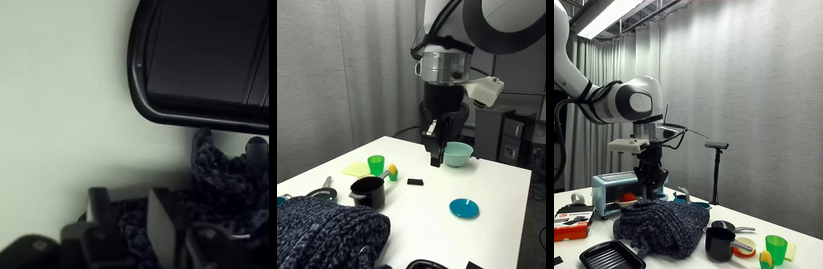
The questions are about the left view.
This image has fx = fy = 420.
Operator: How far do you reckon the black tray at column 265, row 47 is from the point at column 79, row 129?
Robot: about 0.193 m
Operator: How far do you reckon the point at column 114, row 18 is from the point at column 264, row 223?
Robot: about 0.255 m
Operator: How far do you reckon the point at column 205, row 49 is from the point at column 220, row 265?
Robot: about 0.345 m
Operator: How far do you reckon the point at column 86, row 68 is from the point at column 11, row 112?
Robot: about 0.088 m
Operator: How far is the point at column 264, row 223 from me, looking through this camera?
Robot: about 0.459 m
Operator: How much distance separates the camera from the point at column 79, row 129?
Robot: about 0.442 m
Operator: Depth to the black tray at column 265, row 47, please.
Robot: about 0.440 m
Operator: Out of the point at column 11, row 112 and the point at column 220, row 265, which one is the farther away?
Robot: the point at column 11, row 112
